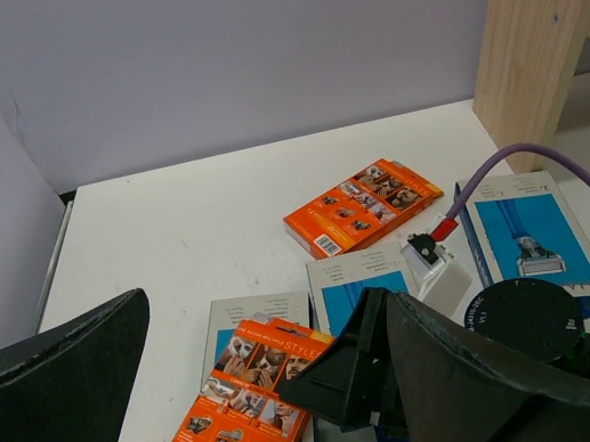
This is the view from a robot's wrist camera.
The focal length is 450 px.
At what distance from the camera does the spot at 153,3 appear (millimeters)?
I'd say 582 millimeters.
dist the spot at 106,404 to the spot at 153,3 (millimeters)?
That's roughly 587 millimeters.
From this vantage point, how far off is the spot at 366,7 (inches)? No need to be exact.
The camera is 25 inches from the spot at 366,7.
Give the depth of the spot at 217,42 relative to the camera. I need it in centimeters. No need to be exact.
Maybe 63 centimeters.
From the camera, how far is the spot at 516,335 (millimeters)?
It's roughly 223 millimeters from the lens.
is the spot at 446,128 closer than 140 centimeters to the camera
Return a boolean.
true
